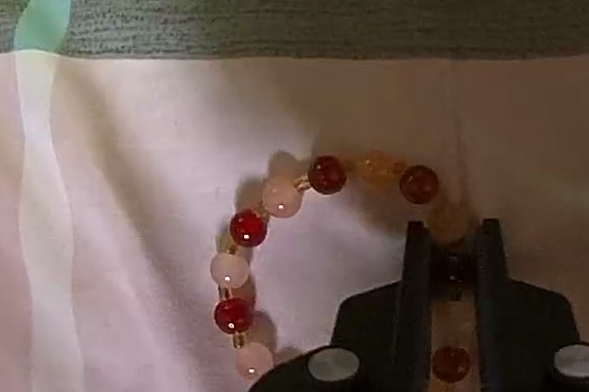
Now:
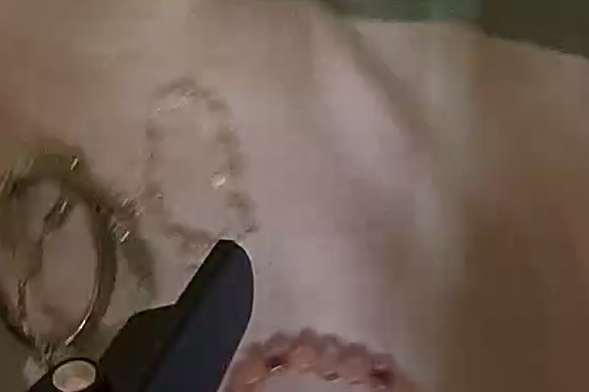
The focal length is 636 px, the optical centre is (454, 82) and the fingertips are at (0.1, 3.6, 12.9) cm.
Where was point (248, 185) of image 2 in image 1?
out of view
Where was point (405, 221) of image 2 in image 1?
[21, 284]
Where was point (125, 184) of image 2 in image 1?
out of view
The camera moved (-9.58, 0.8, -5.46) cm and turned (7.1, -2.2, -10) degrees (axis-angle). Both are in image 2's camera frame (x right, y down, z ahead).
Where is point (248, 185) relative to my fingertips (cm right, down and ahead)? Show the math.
In image 1: out of view, so can't triangulate
Depth by eye ≈ 17.8 cm
Right of the camera ≈ -6.0 cm
Down from the camera ≈ 3.0 cm
From the fingertips = (right, down, depth) - fingertips = (-6.0, 3.0, 17.8) - (0.1, 3.6, 12.9) = (-6.1, -0.6, 4.9) cm
Would closing now pinch that exact spot? no
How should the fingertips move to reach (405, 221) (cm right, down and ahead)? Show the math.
In image 1: (21, 284)
Lens distortion: too large to triangulate
Depth by eye ≈ 17.4 cm
Right of the camera = (x - centre x) · depth / focal length = (405 - 454) · 17.4 / 636 = -1.3 cm
Down from the camera = (y - centre y) · depth / focal length = (221 - 82) · 17.4 / 636 = 3.8 cm
From the fingertips = (right, down, depth) - fingertips = (-1.3, 3.8, 17.4) - (0.1, 3.6, 12.9) = (-1.4, 0.2, 4.5) cm
Would closing now pinch that exact spot? no
